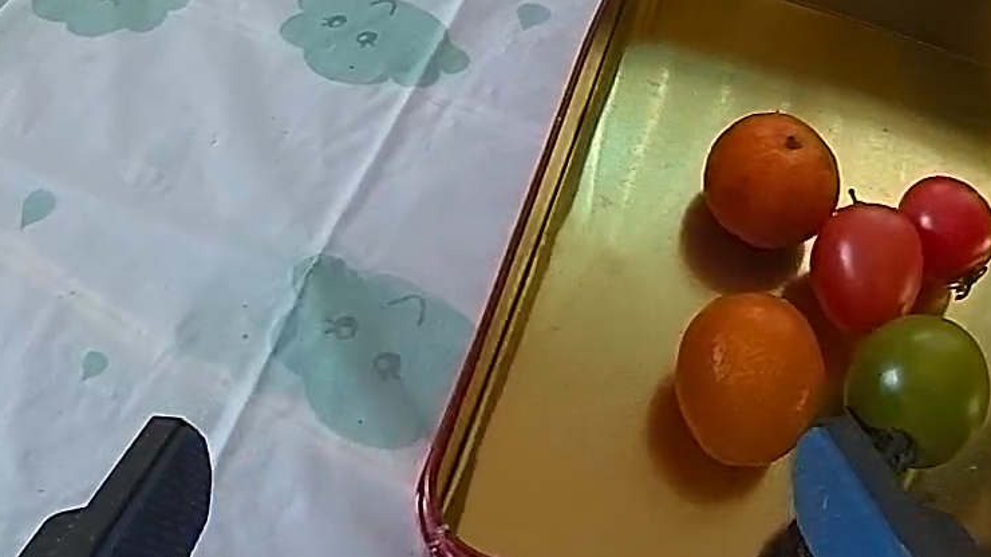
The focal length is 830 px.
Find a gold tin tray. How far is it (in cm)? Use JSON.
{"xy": [577, 516], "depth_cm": 17.6}
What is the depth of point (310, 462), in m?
0.180
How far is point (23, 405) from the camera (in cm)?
18.0
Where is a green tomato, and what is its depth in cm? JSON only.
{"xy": [920, 376], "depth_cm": 16.7}
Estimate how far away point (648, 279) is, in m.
0.216
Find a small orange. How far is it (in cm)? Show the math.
Position in the image: (772, 182)
Opposite edges: (718, 139), (824, 221)
Apparent size = √((824 − 718)² + (221 − 139)²) = 134 px
Real size ≈ 3.6 cm
Distance from the camera = focal length × real size ÷ apparent size = 830 × 3.6 ÷ 134 = 22.3 cm
